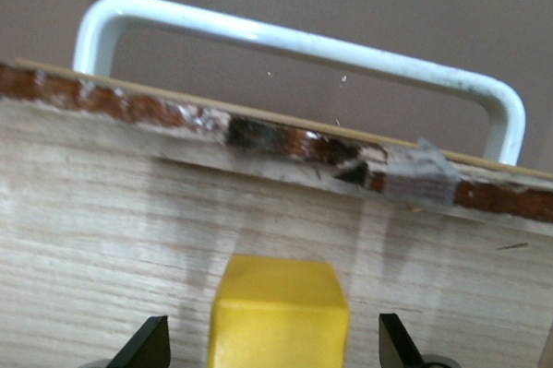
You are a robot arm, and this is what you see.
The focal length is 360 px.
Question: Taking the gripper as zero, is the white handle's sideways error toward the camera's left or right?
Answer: Left.

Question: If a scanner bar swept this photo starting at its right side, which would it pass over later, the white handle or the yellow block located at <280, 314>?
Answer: The white handle.

